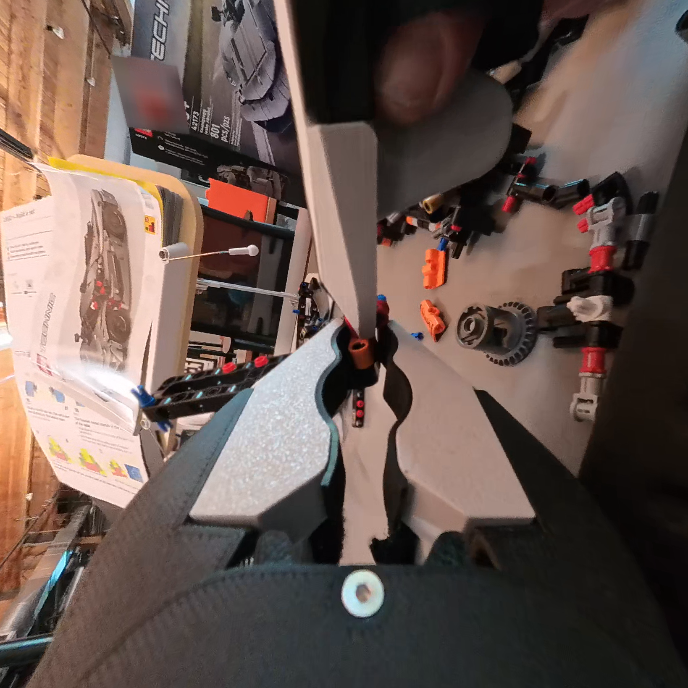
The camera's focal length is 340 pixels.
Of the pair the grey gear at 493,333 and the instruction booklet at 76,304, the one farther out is the instruction booklet.
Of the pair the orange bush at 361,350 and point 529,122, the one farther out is point 529,122.
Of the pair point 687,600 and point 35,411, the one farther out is point 35,411.
